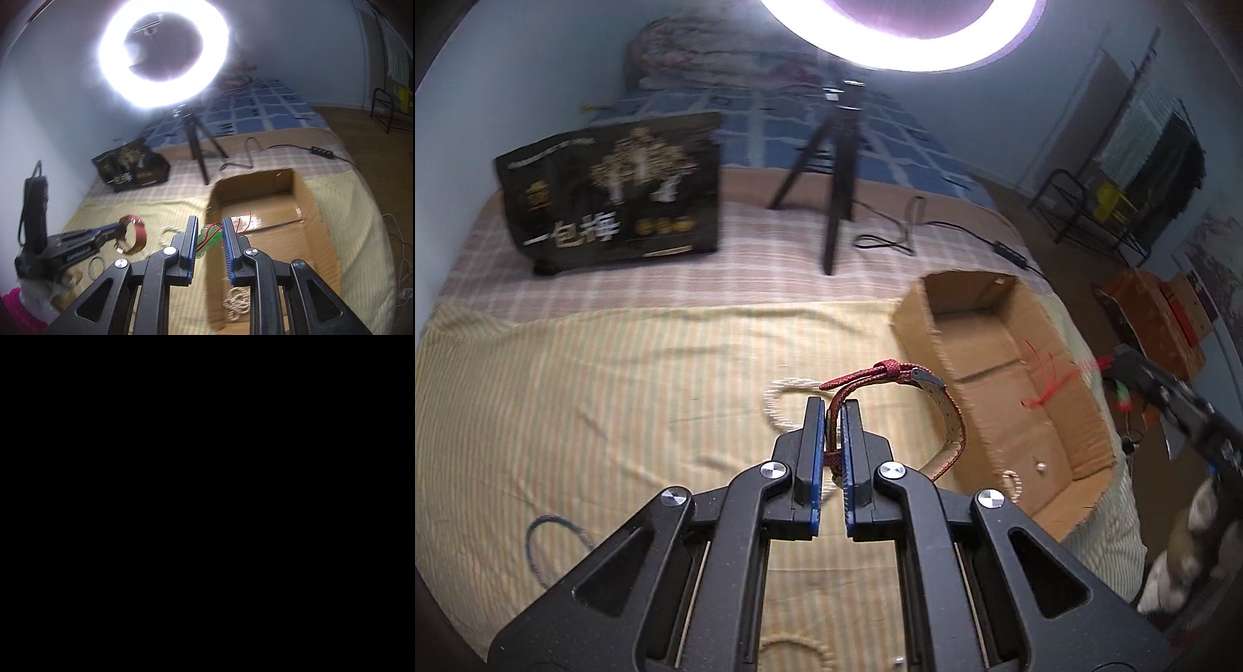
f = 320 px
(1) From this vantage point, how far off is the red watch-style strap at pixel (953, 414) (cm)? Format: JSON
Solution: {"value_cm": 12.5}
(2) The black bag at pixel (621, 191) and the surface at (967, 206): which is further from the camera? Format: JSON
Solution: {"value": "surface at (967, 206)"}
(3) what depth is the surface at (809, 99) at
Use cm. Format: JSON
Solution: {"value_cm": 77.3}
(4) From the camera's point of view, is the box at pixel (974, 295) or the surface at (1025, 114) farther away? Format: JSON
Solution: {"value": "surface at (1025, 114)"}
(5) How far is the red watch-style strap at pixel (953, 414) located from the black bag at pixel (621, 191) (cm)? Format: JSON
Solution: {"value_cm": 30.4}
(6) Is the surface at (992, 101) less than 60 centimeters away from where the picture was taken? Format: JSON
Solution: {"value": false}
